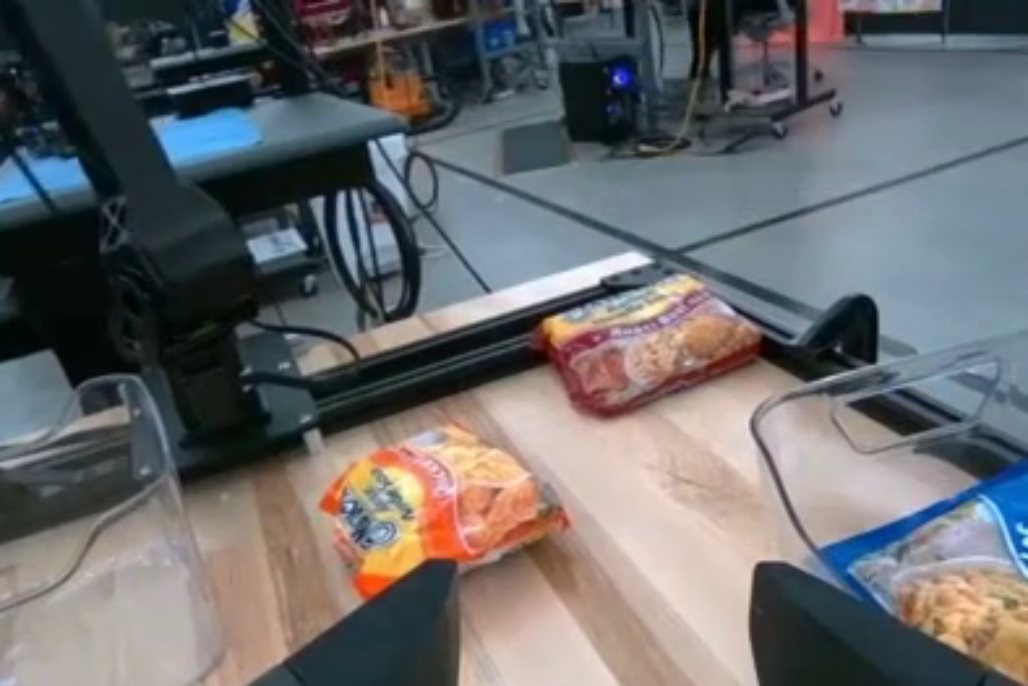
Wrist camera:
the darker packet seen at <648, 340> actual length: 13.2 centimetres.
